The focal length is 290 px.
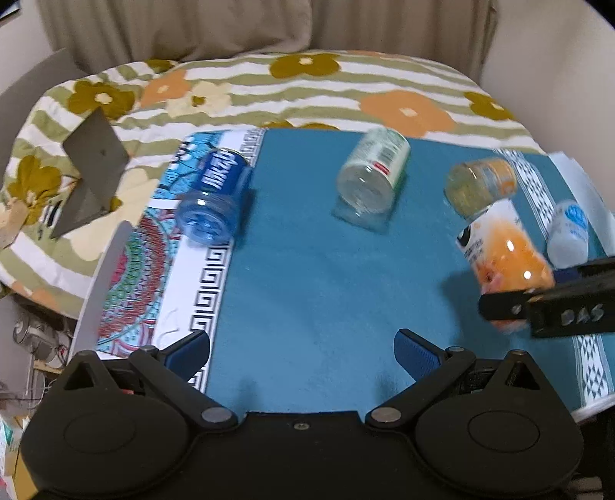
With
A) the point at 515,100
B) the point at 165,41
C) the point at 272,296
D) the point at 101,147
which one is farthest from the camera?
the point at 165,41

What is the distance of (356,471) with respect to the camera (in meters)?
0.044

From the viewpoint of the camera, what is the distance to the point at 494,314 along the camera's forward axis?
143 millimetres

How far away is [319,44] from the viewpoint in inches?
42.54

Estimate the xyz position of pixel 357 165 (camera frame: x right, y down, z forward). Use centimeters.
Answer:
(5.3, -9.6, 25.8)

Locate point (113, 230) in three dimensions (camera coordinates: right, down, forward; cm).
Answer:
(-43.6, -8.6, 55.4)

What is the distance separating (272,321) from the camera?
0.247 m

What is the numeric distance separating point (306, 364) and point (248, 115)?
2.521 feet

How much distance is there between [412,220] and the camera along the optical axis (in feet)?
0.969

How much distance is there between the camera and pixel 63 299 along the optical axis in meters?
0.569

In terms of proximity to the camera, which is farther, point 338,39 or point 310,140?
point 338,39

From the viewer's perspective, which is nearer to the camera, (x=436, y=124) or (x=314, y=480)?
(x=314, y=480)

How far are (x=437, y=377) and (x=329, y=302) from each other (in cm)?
17.9

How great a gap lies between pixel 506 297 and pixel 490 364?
0.070 meters

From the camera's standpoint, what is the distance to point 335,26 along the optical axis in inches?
39.14

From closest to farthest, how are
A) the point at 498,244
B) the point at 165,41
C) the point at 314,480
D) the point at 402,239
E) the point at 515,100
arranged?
the point at 314,480 < the point at 498,244 < the point at 402,239 < the point at 515,100 < the point at 165,41

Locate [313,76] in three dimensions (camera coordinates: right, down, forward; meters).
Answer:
(0.040, -0.662, 0.838)

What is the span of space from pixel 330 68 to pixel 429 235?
2.939 feet

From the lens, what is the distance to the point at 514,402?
0.054 metres

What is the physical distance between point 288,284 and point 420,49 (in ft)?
4.873

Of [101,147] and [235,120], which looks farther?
[235,120]

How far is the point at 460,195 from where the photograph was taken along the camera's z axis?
28.3cm

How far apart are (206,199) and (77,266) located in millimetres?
556
